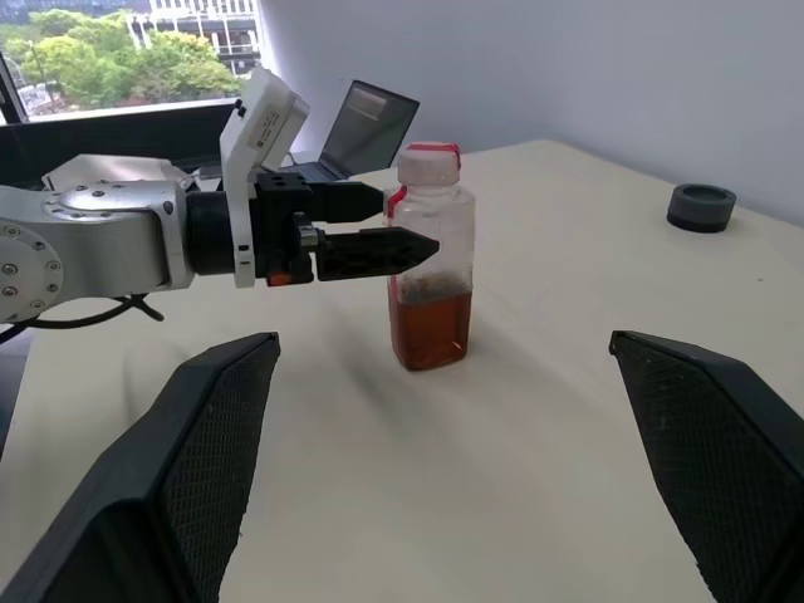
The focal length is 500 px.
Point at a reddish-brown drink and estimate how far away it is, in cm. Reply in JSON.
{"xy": [432, 329], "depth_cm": 33.1}
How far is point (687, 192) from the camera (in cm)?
54.7
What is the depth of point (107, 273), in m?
0.242
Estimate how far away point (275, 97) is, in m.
0.228
